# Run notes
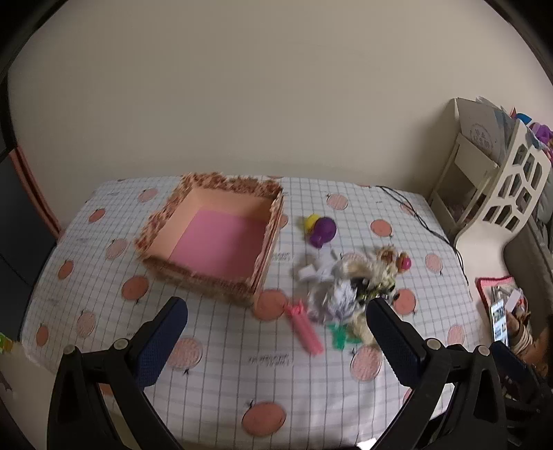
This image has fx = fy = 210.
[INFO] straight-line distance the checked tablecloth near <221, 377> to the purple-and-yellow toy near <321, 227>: 13.9 inches.
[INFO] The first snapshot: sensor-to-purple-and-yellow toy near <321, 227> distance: 17.6 inches.
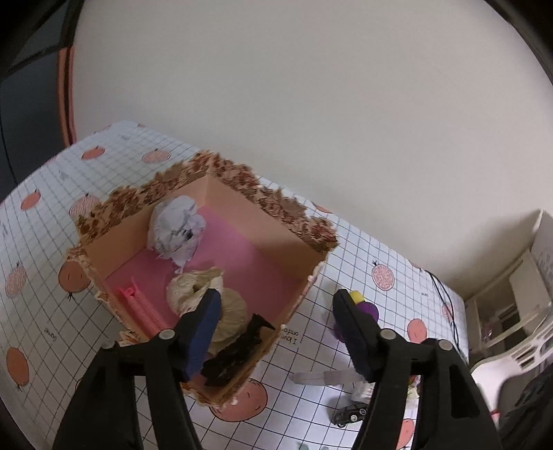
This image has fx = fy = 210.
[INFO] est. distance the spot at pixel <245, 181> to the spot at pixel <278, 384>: 11.0 inches.
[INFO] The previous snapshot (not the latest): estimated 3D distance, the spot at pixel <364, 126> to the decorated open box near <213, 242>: 22.2 inches.
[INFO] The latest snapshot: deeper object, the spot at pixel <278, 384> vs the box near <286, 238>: The box near <286, 238>.
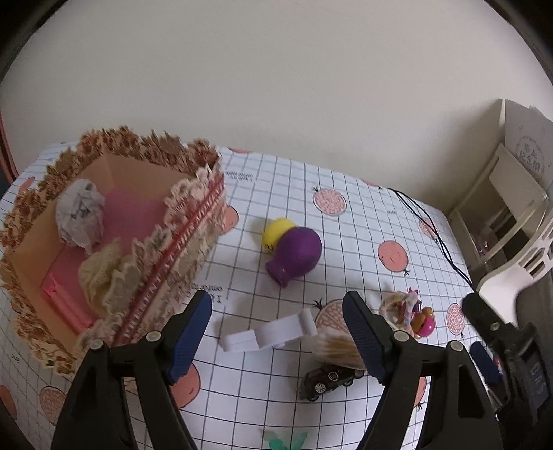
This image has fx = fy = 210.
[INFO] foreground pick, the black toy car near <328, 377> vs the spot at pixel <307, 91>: The black toy car near <328, 377>.
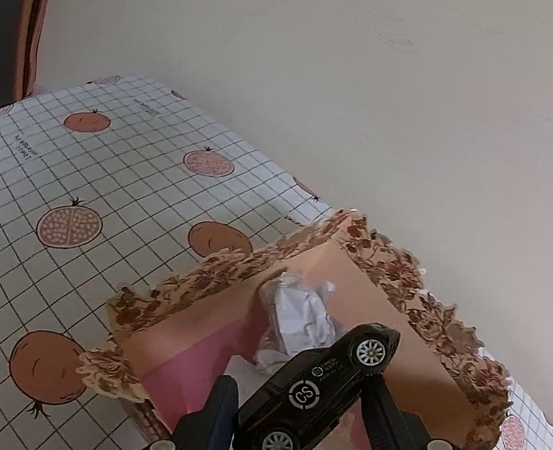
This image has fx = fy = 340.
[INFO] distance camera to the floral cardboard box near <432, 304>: 10.5 inches.
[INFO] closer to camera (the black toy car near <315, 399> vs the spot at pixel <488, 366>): The black toy car near <315, 399>.
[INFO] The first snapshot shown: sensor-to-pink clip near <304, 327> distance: 13.3 inches.
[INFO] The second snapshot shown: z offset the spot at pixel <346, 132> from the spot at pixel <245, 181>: 4.0 inches.
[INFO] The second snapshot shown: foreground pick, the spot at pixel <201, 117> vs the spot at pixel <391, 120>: The spot at pixel <391, 120>.
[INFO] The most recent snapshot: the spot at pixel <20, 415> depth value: 6.6 inches.
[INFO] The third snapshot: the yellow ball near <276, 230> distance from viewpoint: 9.6 inches.
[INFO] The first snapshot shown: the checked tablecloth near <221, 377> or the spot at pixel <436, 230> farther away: The spot at pixel <436, 230>.
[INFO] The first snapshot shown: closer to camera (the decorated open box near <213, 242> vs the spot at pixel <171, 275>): The spot at pixel <171, 275>.
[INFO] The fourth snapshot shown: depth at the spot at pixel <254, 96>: 21.8 inches.
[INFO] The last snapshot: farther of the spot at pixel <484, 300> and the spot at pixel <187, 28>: The spot at pixel <187, 28>.
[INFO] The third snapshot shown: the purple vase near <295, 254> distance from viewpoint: 8.8 inches.
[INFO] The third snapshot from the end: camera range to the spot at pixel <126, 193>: 7.7 inches.
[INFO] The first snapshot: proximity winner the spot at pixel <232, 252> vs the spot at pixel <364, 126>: The spot at pixel <232, 252>.
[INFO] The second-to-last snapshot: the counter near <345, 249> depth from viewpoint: 12.0 inches.
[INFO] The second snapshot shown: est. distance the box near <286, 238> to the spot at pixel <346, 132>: 10.9 inches.
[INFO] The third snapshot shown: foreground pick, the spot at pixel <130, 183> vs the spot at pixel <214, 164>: The spot at pixel <214, 164>.
